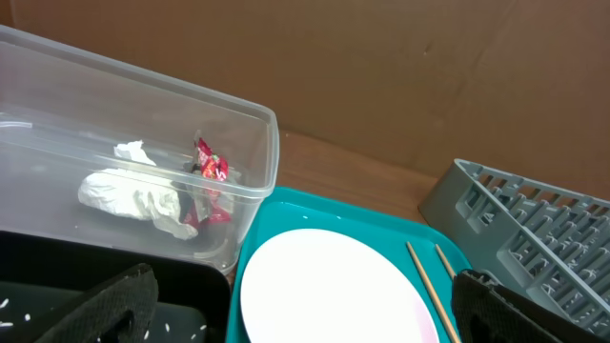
depth reading for the point at (582,142)	65cm
distance camera to the point at (279,119)	61cm
farther from lens, the point at (343,172) or the point at (90,320)	the point at (343,172)
the point at (90,320) distance from the point at (264,47)	53cm
spatial distance the point at (70,227) to the point at (343,172)	39cm
the point at (70,227) distance to camera	27cm
lens-to-point at (360,122) distance	61cm
estimated depth of the point at (264,47)	54cm
